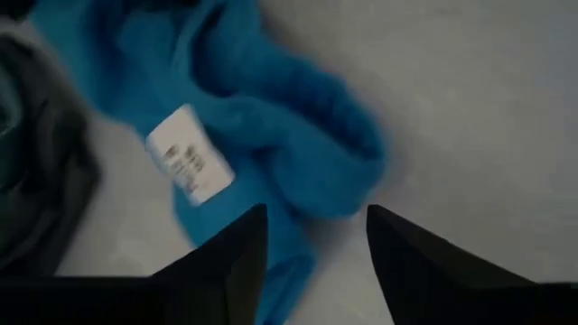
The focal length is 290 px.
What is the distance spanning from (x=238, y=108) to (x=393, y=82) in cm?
8.6

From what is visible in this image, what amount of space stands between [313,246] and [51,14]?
221 millimetres

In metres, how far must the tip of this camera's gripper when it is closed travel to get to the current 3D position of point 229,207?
0.061

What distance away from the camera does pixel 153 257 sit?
10.10 inches

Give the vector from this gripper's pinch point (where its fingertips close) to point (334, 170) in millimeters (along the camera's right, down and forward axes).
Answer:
(11, -16, 33)

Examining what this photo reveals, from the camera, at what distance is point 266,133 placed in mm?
151

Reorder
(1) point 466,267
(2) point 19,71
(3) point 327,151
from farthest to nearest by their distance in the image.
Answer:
(2) point 19,71
(3) point 327,151
(1) point 466,267

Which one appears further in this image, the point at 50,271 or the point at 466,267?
the point at 50,271

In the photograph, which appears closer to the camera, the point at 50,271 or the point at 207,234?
the point at 207,234

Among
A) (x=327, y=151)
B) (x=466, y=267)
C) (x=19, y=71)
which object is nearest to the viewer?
(x=466, y=267)

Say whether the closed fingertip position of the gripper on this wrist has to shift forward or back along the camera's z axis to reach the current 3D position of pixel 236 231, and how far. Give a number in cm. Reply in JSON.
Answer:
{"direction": "back", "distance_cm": 3.1}

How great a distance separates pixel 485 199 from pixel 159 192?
0.238m

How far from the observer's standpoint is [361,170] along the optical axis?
14.1 centimetres

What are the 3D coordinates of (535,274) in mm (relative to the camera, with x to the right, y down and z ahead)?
(109, 50, 129)

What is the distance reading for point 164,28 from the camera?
7.15 inches

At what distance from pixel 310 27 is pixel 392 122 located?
0.270ft

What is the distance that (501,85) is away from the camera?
0.137m

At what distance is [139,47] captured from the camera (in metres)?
0.186

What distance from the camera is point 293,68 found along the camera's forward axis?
0.159 m

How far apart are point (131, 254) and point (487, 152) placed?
11.49 inches

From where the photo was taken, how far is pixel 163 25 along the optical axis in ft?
0.597

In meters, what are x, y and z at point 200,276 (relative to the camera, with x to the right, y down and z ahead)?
(-0.017, 0.022, 0.056)

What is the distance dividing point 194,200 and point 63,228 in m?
0.230

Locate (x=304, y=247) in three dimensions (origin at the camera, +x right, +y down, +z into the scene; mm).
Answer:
(8, 44, 154)

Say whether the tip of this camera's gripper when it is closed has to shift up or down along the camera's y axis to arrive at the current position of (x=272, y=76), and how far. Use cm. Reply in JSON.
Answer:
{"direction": "up", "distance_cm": 6.7}

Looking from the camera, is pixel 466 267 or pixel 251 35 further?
pixel 251 35

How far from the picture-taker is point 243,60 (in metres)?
0.163
